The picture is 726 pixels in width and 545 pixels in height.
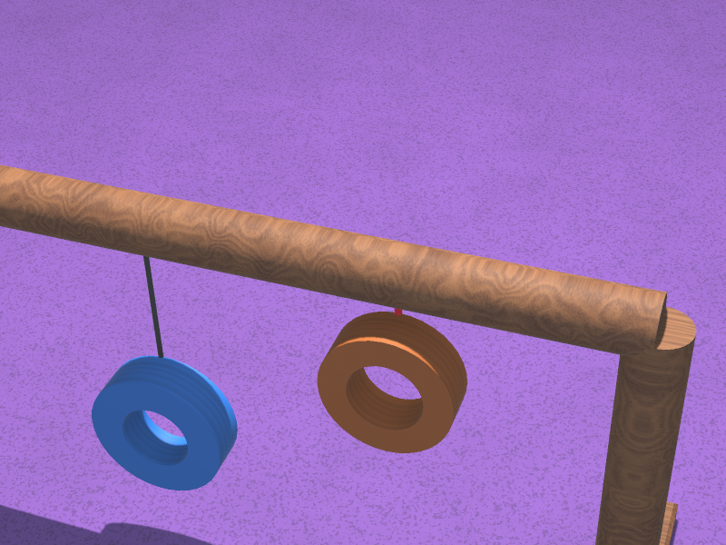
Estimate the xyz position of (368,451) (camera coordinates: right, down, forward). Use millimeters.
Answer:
(3, 93, 652)

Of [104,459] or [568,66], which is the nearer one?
[104,459]

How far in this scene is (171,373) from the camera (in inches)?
21.43

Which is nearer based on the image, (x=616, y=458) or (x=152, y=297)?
(x=616, y=458)

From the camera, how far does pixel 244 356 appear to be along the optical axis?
71.6 centimetres

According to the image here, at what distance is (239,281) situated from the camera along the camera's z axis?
2.539 feet

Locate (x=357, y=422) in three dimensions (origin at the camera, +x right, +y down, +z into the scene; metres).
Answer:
(-0.002, 0.060, 0.506)

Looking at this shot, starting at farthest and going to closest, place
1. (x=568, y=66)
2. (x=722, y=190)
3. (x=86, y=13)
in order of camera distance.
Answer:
1. (x=86, y=13)
2. (x=568, y=66)
3. (x=722, y=190)

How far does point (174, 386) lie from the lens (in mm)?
540

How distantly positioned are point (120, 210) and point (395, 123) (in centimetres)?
45.0

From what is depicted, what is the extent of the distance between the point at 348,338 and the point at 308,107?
48.7 centimetres

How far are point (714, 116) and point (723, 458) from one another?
0.359m

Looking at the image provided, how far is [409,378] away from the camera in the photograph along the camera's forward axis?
1.581ft

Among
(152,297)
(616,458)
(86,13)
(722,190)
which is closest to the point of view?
(616,458)

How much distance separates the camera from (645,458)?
0.472 meters

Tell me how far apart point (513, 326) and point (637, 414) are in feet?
0.184

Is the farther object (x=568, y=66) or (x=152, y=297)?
(x=568, y=66)

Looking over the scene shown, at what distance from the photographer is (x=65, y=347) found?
0.726 m

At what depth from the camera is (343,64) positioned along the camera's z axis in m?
1.004

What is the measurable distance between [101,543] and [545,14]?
646 mm

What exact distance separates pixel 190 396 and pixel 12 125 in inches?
18.38

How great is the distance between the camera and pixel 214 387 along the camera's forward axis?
55.1 centimetres

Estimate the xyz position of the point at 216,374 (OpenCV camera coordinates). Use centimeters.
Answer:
(-8.2, 5.7, 70.4)
